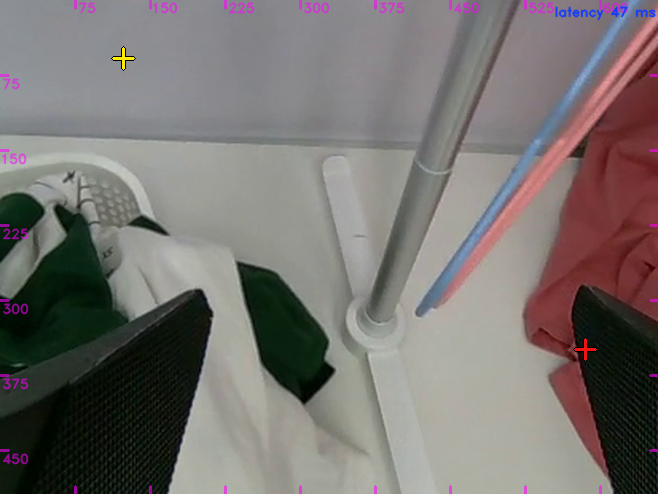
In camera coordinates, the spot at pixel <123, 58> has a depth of 58 centimetres.
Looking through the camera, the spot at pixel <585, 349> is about 14 centimetres away.
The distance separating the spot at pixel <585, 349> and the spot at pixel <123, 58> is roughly 54 centimetres.
